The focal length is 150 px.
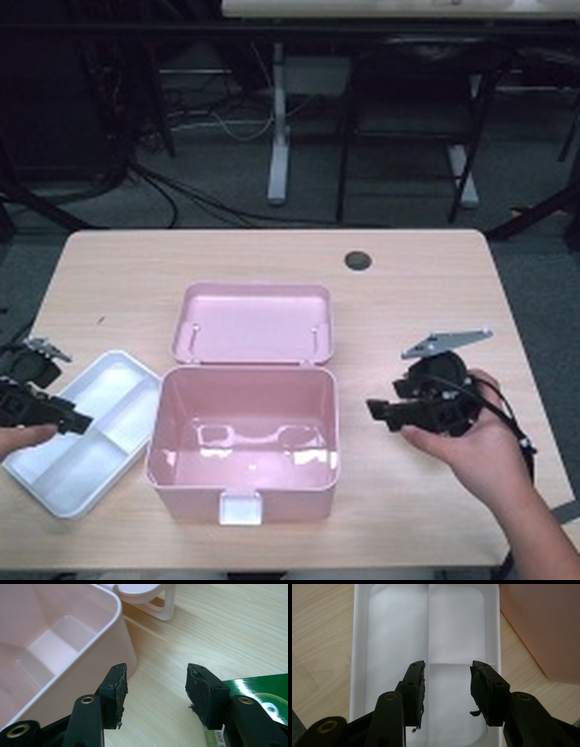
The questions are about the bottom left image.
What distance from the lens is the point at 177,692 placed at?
220mm

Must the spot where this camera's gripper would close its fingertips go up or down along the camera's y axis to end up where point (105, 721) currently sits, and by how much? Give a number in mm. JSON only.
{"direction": "down", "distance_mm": 22}

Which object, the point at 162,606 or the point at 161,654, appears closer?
the point at 161,654

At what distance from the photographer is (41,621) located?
0.282 metres

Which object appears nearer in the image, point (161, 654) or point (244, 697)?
point (244, 697)

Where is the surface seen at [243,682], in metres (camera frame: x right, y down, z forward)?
(0.098, 0.017, 0.144)

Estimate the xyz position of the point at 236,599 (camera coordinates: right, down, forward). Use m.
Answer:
(0.174, -0.123, 0.275)

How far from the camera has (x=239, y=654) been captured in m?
0.231

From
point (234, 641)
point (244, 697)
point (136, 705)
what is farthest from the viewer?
point (234, 641)

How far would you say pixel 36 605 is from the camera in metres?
0.261

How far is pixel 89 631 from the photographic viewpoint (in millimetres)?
285

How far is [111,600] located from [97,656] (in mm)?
58

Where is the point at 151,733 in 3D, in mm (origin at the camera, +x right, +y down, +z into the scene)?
(10, 93, 202)

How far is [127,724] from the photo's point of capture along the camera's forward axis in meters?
0.210

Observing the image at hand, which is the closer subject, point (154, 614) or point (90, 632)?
point (154, 614)

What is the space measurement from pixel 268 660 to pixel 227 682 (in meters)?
0.134

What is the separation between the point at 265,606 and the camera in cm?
26.2

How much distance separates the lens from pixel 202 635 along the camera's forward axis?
0.828 ft

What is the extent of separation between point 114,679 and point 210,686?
49mm

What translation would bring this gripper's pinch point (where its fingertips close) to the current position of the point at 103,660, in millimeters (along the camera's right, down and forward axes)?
(-49, -11, 37)

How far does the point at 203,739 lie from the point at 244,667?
123 millimetres

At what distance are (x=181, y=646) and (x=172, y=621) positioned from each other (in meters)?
0.056

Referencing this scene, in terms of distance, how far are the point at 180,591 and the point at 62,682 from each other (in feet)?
0.929

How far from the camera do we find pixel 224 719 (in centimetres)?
7.2

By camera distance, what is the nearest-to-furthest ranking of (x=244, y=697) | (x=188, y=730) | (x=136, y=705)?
(x=244, y=697), (x=188, y=730), (x=136, y=705)

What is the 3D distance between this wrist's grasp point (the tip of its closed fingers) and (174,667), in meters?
0.130

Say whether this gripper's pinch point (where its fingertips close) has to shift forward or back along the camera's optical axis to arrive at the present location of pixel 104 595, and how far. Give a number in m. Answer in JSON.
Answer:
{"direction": "forward", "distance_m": 0.035}
